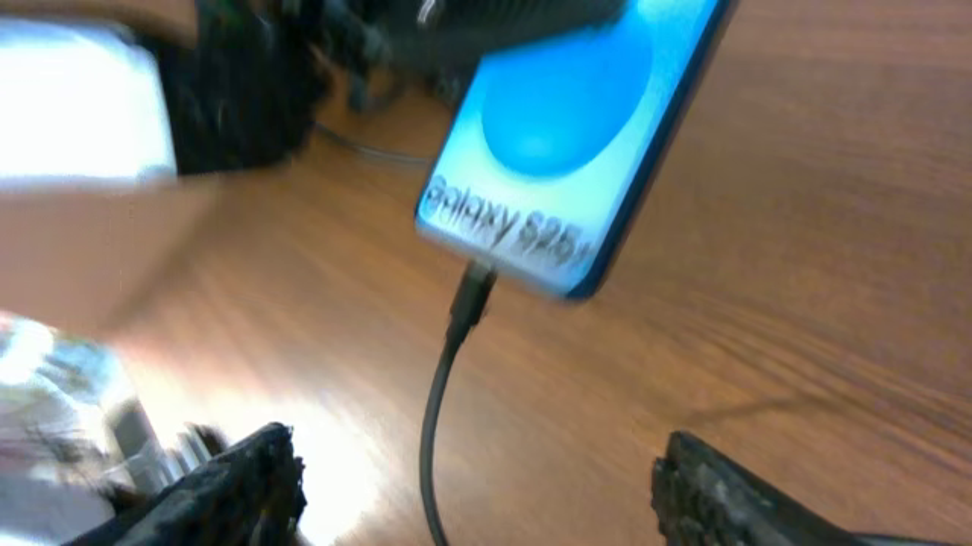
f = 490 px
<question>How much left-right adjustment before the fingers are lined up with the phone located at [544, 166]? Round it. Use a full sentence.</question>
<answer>The left/right displacement of the phone located at [544, 166] relative to the tool tip is 2 cm to the right.</answer>
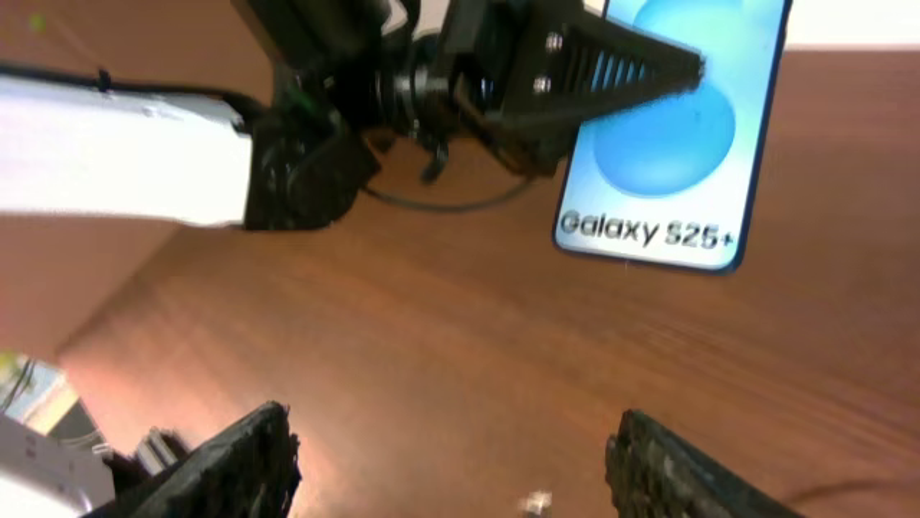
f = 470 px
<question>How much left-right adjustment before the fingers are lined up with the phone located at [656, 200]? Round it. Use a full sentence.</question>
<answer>The left/right displacement of the phone located at [656, 200] relative to the tool tip is 8 cm to the right.</answer>
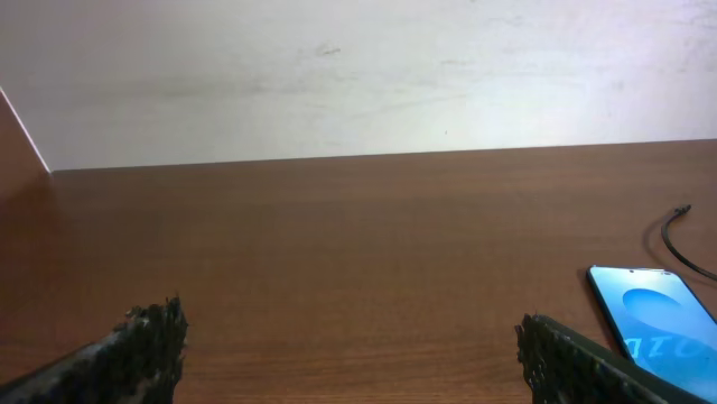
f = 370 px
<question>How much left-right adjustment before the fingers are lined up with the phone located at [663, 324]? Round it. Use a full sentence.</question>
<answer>The left/right displacement of the phone located at [663, 324] relative to the tool tip is 24 cm to the right.</answer>
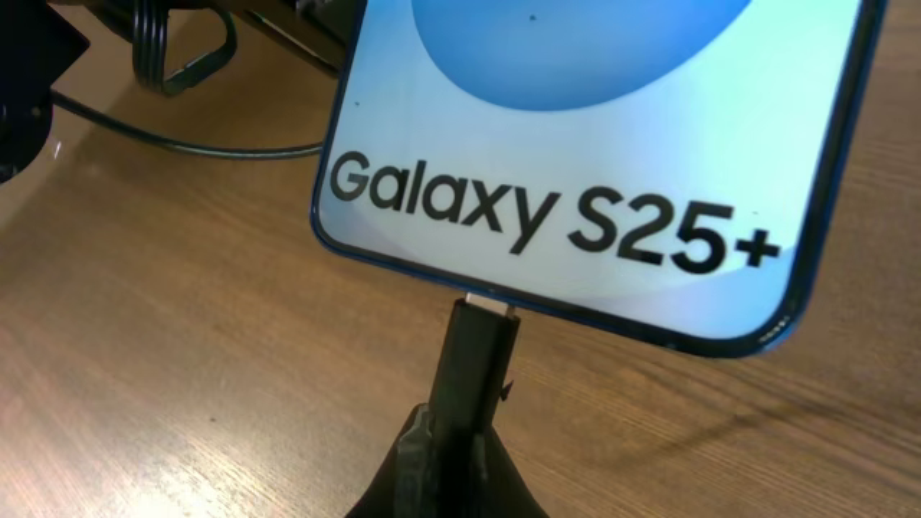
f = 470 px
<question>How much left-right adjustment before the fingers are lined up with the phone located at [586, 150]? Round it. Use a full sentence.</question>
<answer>The left/right displacement of the phone located at [586, 150] relative to the tool tip is 2 cm to the right.</answer>
